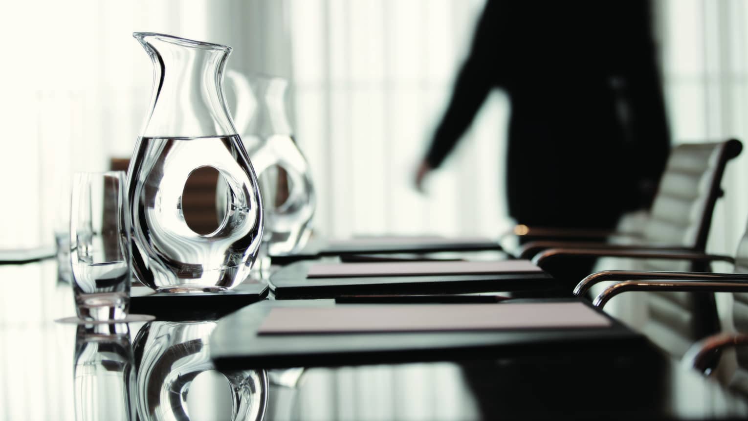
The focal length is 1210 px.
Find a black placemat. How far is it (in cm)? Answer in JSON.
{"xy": [402, 344], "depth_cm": 99.5}
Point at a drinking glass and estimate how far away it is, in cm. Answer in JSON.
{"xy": [100, 246], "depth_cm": 114.1}
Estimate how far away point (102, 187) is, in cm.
116.2
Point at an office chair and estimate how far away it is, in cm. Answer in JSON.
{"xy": [667, 206], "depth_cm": 243.5}
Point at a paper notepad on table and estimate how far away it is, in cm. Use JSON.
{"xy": [429, 317], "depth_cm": 107.2}
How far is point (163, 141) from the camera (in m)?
1.296
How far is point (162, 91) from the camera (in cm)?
130.9
